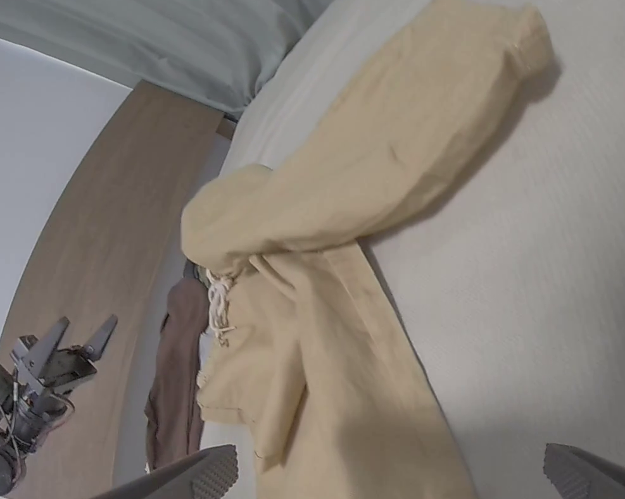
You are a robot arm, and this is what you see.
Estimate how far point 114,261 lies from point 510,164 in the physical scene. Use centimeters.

The actual distance between point 510,164 and point 114,261 is close to 111.0 cm.

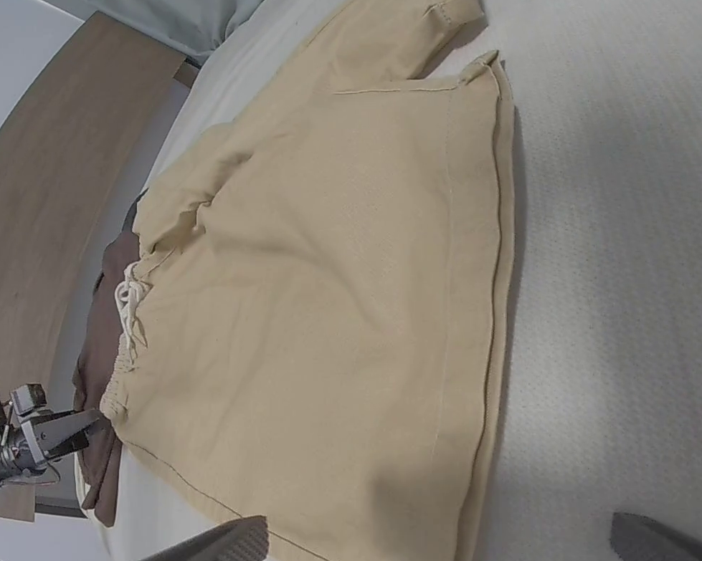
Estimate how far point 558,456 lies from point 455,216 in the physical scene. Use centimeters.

The actual distance between point 455,216 and point 558,456 is close to 9.0 cm.

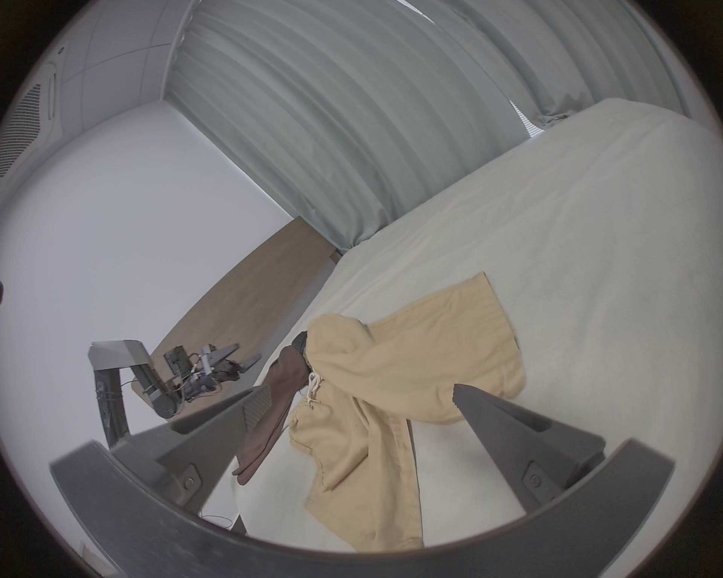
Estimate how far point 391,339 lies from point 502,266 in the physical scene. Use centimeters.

The actual distance between point 502,266 and point 391,339 is close to 24.0 cm.

